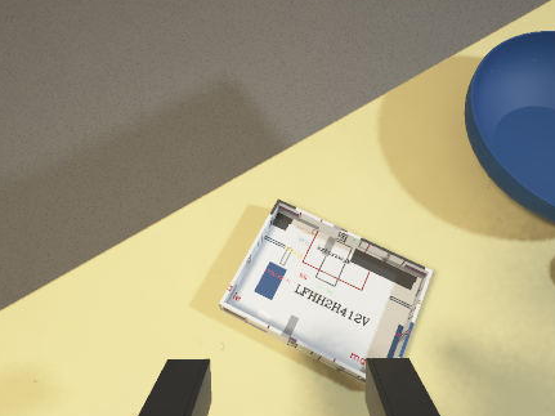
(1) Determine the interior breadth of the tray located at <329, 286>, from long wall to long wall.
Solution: About 7.7 cm.
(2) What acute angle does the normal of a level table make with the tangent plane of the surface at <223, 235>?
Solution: About 90 deg.
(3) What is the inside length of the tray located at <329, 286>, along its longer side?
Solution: About 10.8 cm.
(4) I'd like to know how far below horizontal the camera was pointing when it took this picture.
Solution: About 64 deg.
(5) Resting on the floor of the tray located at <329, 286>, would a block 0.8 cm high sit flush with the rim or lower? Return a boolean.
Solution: True
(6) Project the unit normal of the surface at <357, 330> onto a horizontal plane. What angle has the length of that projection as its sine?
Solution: About 0 deg.
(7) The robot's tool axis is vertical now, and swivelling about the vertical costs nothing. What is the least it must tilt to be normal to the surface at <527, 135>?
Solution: About 0 deg.
